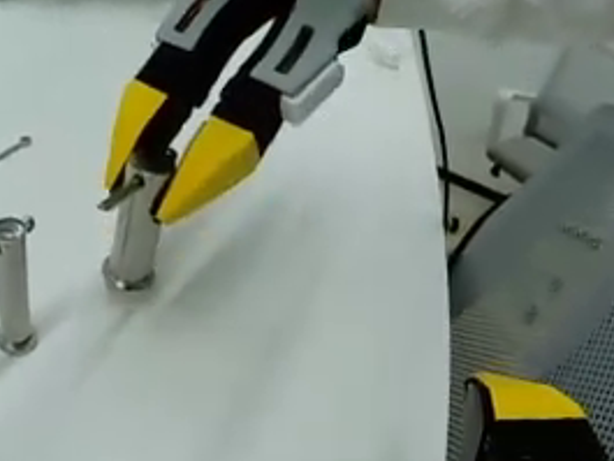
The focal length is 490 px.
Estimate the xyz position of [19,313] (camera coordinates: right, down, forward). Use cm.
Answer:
(-10.9, 3.6, 16.6)

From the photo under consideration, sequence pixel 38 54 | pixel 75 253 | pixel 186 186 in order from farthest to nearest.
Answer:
pixel 38 54 → pixel 75 253 → pixel 186 186

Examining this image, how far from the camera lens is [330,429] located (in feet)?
0.68

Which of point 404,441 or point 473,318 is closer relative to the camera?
point 404,441

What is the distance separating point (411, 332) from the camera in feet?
0.91

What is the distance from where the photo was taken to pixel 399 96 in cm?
67.4

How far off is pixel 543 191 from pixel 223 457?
10.18 inches

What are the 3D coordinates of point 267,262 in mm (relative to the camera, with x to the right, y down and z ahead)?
(-22, 19, 284)

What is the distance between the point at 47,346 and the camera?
0.18 metres

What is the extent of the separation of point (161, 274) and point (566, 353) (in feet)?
0.74

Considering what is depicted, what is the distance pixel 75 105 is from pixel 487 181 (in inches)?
94.78

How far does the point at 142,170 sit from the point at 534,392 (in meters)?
0.16

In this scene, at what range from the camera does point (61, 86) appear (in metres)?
0.38

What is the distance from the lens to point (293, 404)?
21.1 centimetres

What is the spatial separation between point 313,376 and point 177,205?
10.6 cm

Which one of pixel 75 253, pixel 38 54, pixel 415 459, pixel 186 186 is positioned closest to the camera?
pixel 186 186

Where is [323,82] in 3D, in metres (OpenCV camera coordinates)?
(0.008, -0.060, 0.195)

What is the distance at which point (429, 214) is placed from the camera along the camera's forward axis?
402 mm

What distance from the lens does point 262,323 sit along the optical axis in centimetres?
24.5

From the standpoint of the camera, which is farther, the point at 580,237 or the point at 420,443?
the point at 580,237

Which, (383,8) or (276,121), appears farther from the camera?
(383,8)

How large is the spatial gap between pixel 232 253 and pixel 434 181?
0.25m

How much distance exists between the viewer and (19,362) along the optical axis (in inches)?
6.79
